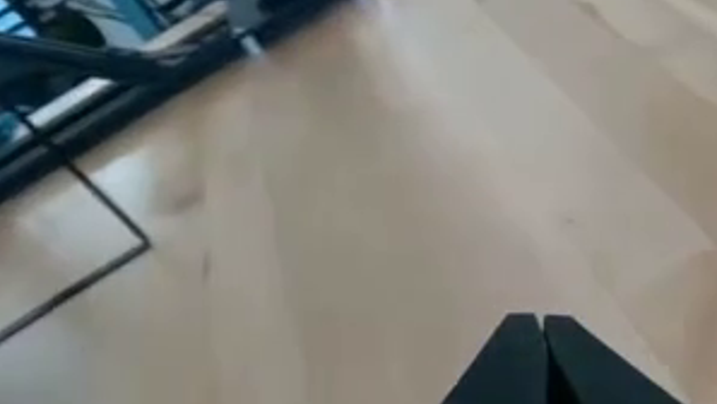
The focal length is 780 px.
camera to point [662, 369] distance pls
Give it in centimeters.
27.8
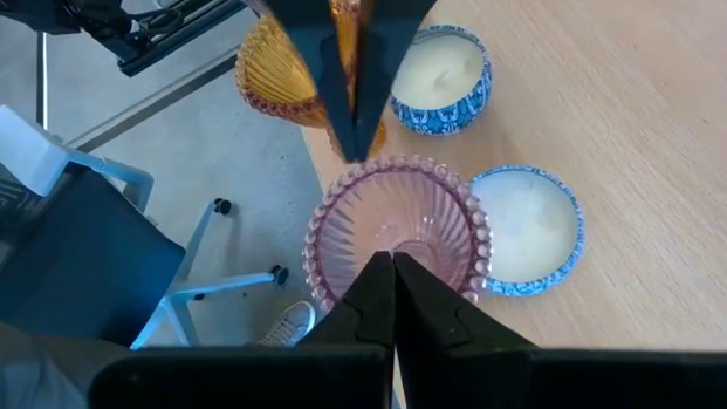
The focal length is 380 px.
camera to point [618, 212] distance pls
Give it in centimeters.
19.4
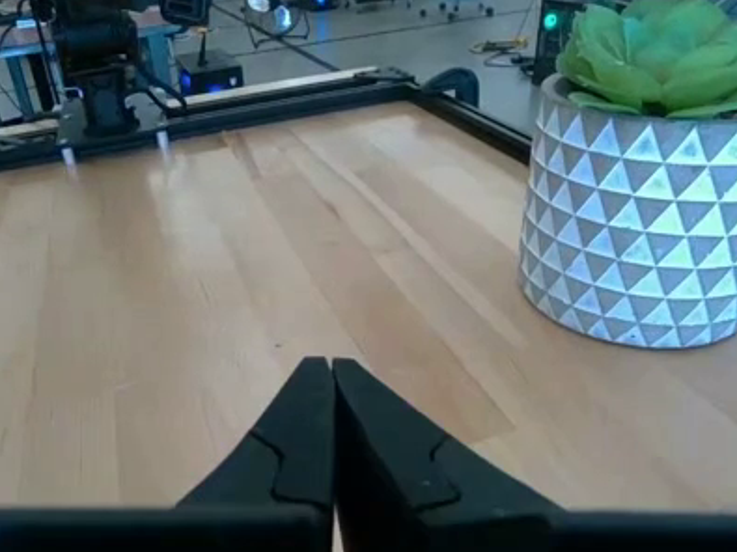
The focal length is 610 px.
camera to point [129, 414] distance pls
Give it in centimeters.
30.8
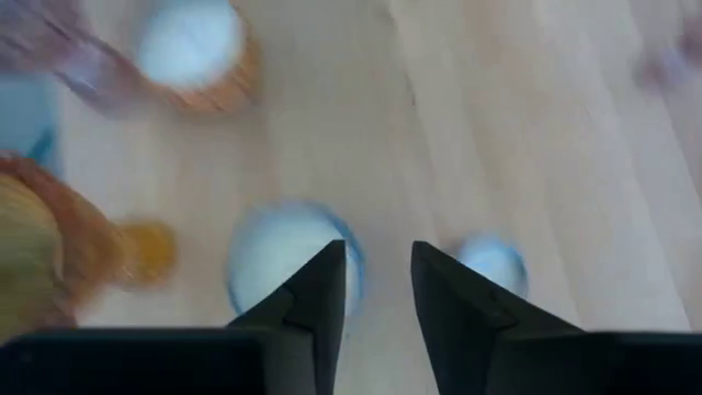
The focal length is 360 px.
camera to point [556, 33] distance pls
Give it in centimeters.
36.1
